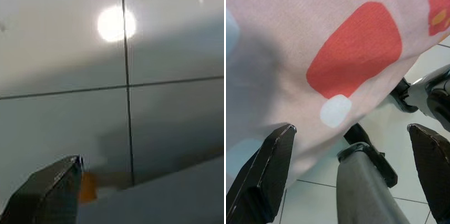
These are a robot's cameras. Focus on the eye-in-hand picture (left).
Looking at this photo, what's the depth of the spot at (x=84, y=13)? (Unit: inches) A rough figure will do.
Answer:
27 inches or so.
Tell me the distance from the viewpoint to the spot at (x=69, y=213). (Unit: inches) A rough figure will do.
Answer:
It's about 4 inches away.
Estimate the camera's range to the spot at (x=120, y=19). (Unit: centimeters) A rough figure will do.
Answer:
It's about 71 centimeters away.
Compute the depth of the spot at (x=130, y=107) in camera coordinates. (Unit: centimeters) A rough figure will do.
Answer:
Depth: 78 centimeters.
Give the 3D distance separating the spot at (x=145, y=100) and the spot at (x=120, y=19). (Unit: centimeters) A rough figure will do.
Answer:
Estimated: 16 centimeters.
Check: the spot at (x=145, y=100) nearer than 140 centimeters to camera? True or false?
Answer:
True.
